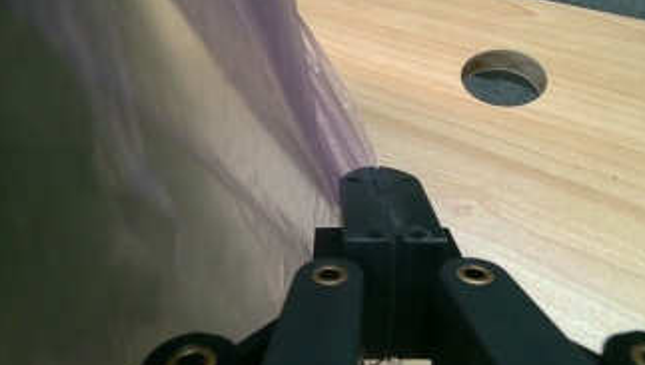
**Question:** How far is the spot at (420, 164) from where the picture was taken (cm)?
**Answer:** Estimated at 23.0 cm.

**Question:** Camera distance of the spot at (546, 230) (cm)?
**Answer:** Its depth is about 19.9 cm.

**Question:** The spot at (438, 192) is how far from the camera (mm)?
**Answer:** 220 mm or so.

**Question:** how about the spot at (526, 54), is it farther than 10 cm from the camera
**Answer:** Yes.

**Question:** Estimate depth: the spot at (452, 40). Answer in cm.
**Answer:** 28.1 cm, roughly.

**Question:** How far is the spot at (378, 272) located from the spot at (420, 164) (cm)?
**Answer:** Straight line: 16.0 cm.

